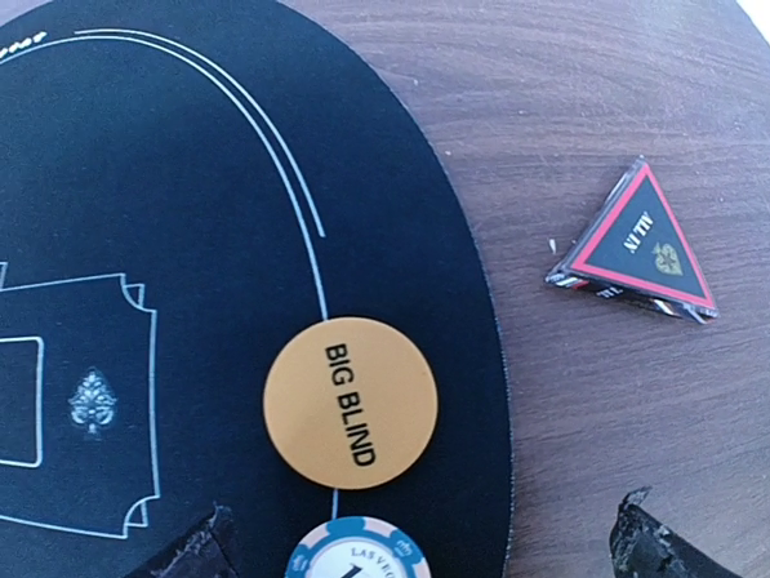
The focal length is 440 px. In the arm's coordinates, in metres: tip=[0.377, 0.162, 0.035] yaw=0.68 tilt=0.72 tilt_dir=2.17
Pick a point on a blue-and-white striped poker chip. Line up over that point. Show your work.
Blue-and-white striped poker chip: at (356, 567)
Spot straight below the gripper: (420, 523)
Gap right in the picture ≈ -0.017 m
Gap up in the picture ≈ -0.010 m
Picture right, in the arm's axes = (cos(yaw), sin(yaw)) = (cos(0.68), sin(0.68)) = (0.778, 0.629)
Picture up, in the arm's axes = (-sin(yaw), cos(yaw)) = (-0.629, 0.778)
Move = gap right × picture right + gap up × picture up = -0.017 × (0.778, 0.629) + (-0.010) × (-0.629, 0.778) = (-0.007, -0.018) m
New position = tip + move = (0.377, 0.162) + (-0.007, -0.018) = (0.370, 0.144) m
Distance to move = √((-0.007)² + (-0.018)²) = 0.019 m
Lined up before the move (within 0.02 m)? 0.019 < 0.02, so yes
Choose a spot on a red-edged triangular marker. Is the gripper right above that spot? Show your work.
Red-edged triangular marker: at (635, 257)
Spot straight below the gripper: (420, 523)
Gap right in the picture ≈ 0.073 m
Gap up in the picture ≈ 0.080 m
Picture right, in the arm's axes = (cos(yaw), sin(yaw)) = (cos(0.68), sin(0.68)) = (0.778, 0.629)
Picture up, in the arm's axes = (-sin(yaw), cos(yaw)) = (-0.629, 0.778)
Move = gap right × picture right + gap up × picture up = 0.073 × (0.778, 0.629) + 0.080 × (-0.629, 0.778) = (0.006, 0.108) m
New position = tip + move = (0.377, 0.162) + (0.006, 0.108) = (0.383, 0.270) m
Distance to move = √(0.006² + 0.108²) = 0.108 m
Lined up (within 0.02 m)? 0.108 ≥ 0.02, so no
